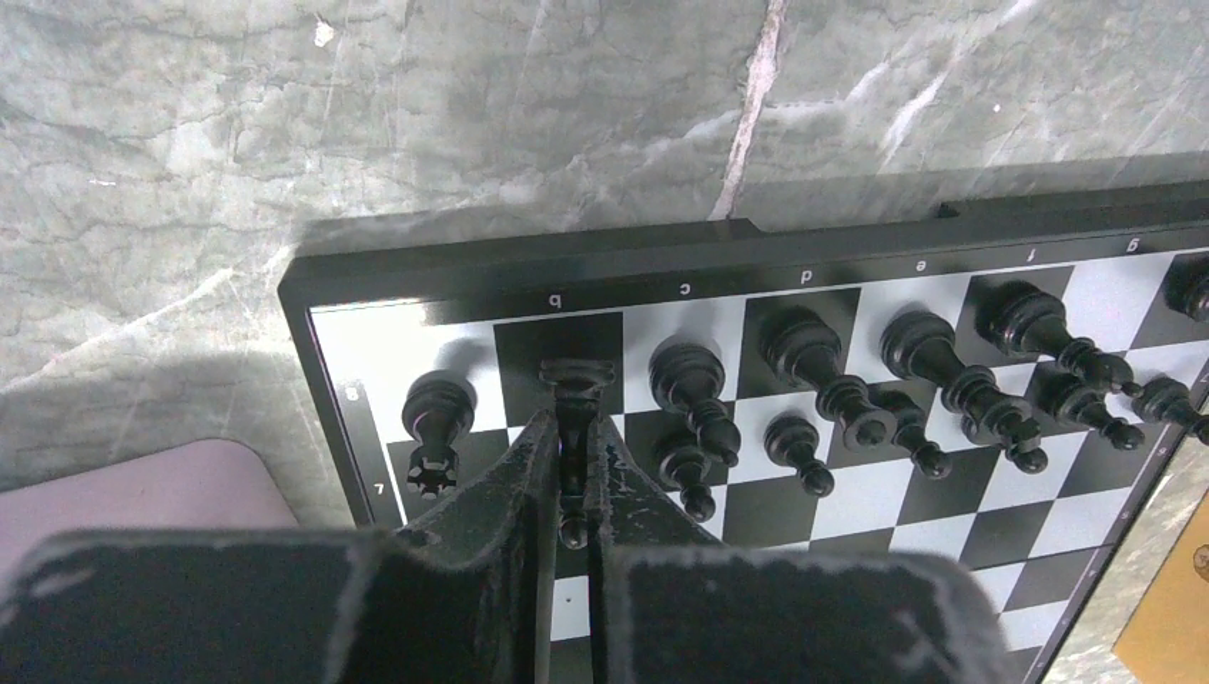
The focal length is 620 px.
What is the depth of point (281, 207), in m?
0.143
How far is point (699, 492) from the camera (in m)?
0.164
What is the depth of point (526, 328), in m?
0.150
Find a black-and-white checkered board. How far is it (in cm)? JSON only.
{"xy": [1025, 526], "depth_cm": 22.6}
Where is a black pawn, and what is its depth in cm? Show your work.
Position in the image: (791, 435)
Edges: (770, 423), (833, 481)
Size in the image = √((833 − 770)² + (481 − 423)²) = 86 px
Physical size ≈ 2.3 cm
Distance from the camera = focal length × physical size / size in the image = 620 × 2.3 / 86 = 16.6 cm
